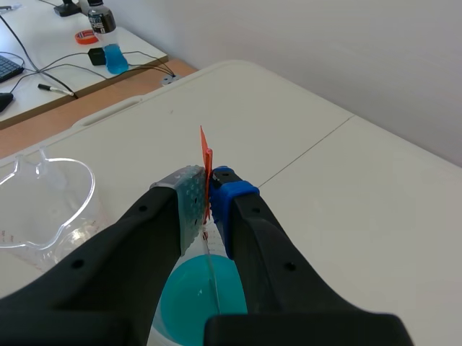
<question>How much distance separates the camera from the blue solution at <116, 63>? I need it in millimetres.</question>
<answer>920 mm</answer>
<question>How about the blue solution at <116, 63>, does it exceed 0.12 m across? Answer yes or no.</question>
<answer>no</answer>
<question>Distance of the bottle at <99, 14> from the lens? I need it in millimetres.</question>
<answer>792 mm</answer>
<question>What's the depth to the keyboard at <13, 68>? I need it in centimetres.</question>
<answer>93.4 cm</answer>
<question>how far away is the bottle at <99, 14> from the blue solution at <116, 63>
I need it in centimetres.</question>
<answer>15.6 cm</answer>
